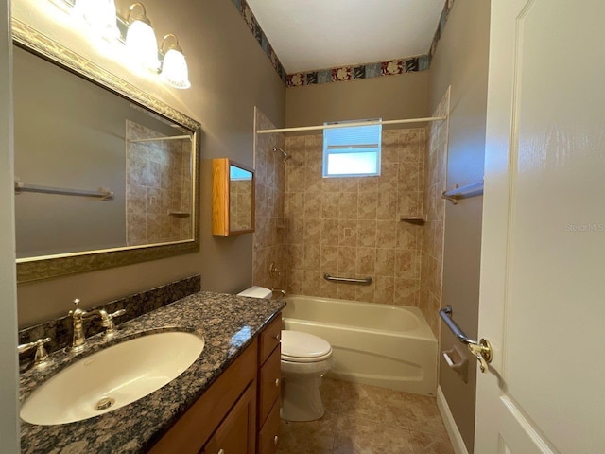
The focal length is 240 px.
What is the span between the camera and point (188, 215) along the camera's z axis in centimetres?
133

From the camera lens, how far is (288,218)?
2.86 meters

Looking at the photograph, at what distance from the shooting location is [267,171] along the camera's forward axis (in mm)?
2348

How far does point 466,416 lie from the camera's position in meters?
1.30

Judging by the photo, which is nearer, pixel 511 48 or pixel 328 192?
pixel 511 48

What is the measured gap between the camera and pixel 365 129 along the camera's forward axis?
2666mm

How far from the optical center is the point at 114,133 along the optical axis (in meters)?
0.94

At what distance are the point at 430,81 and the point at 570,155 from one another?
2.38m

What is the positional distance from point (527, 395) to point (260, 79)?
2.50 meters

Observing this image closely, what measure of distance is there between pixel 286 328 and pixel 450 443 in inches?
51.6

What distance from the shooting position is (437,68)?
206 centimetres

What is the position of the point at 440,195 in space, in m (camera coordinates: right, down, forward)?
(1.07, -0.25, 1.86)

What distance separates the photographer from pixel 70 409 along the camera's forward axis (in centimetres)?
66

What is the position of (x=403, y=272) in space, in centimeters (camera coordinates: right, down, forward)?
(107, 49, 254)

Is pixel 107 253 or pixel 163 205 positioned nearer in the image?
pixel 107 253

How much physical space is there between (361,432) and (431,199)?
186 centimetres

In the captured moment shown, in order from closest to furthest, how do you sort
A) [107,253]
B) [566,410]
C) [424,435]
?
[566,410], [107,253], [424,435]

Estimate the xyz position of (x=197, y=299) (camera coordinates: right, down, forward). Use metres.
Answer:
(-0.56, 0.38, 1.26)

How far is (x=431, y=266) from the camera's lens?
206 centimetres

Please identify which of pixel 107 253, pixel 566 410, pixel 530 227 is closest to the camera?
pixel 566 410

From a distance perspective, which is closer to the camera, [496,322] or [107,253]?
[496,322]

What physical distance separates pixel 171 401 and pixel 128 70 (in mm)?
1207

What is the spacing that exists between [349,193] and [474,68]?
1.53 metres
